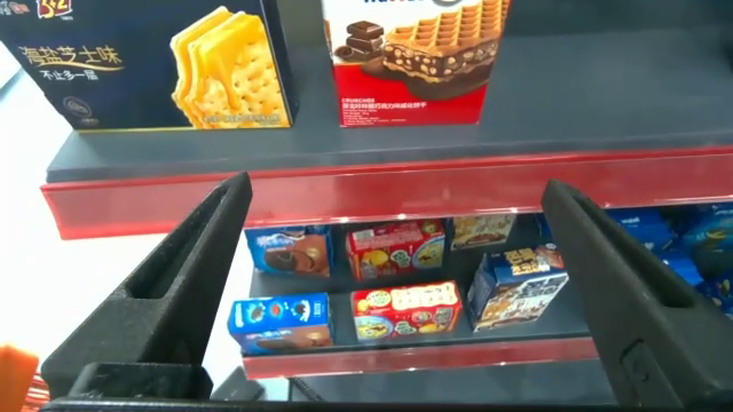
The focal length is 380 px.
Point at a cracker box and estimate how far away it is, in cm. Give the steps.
Location: (414, 46)
Opposite edges: (333, 63), (493, 63)
Apparent size = 493 - 333 = 160 px
True size ≈ 9.4 cm
Distance from the camera = focal length × true size / apparent size = 380 × 9.4 / 160 = 22.3 cm
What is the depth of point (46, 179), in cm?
24.9
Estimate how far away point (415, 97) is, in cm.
24.0
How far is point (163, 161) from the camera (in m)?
0.25
